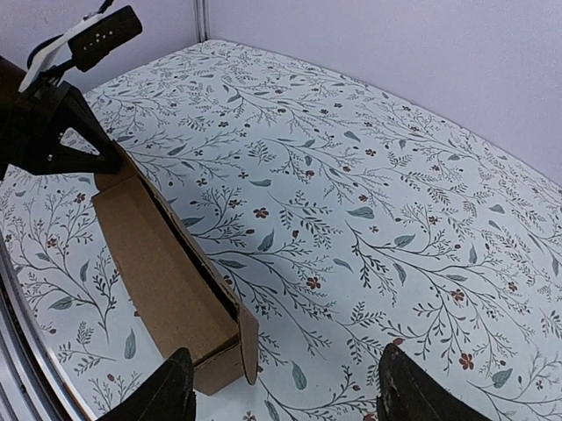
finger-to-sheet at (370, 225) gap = 27 cm.
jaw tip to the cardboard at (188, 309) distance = 10 cm.
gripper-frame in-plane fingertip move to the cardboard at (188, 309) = Left 6 cm / down 4 cm.
